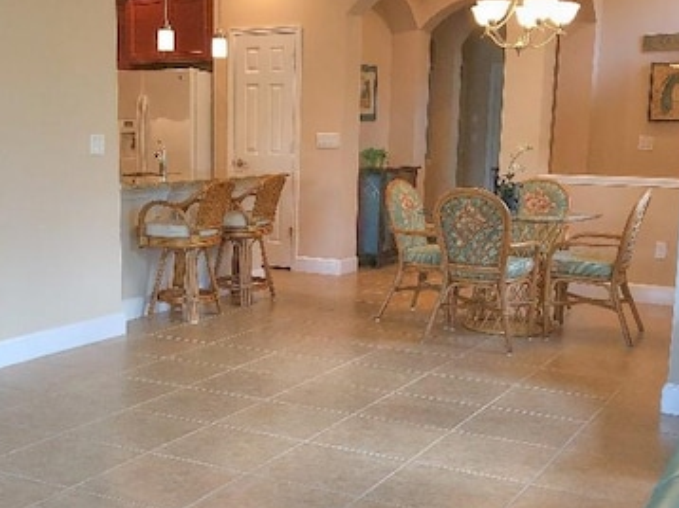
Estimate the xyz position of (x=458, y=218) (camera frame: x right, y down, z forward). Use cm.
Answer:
(70, -21, 575)

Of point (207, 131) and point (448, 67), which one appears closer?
point (207, 131)

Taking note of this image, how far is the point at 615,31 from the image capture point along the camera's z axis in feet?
32.0

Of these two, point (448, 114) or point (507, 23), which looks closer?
point (507, 23)

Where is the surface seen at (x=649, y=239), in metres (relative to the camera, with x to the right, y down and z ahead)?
(2.33, -0.10, 7.39)

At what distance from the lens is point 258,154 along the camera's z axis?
28.8ft

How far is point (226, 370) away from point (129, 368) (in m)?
0.52

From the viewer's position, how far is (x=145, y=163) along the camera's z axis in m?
8.94

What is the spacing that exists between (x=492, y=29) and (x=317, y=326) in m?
2.50

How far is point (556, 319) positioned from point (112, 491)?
157 inches

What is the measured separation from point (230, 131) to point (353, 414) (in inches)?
198

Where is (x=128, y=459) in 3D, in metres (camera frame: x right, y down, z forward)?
(-0.82, 0.79, 3.60)

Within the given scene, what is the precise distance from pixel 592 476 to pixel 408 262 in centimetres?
285

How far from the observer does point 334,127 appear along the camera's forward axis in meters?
8.42

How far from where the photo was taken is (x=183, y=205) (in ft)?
20.5

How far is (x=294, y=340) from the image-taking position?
5.83 m

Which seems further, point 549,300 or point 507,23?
point 507,23

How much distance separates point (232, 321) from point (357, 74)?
308 centimetres

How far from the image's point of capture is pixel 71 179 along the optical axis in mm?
5395

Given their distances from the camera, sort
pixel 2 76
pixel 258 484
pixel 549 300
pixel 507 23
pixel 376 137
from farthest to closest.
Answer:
1. pixel 376 137
2. pixel 507 23
3. pixel 549 300
4. pixel 2 76
5. pixel 258 484

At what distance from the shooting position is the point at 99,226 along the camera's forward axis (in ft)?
18.5

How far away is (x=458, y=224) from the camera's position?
5.77 meters

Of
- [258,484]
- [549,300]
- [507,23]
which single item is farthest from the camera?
[507,23]
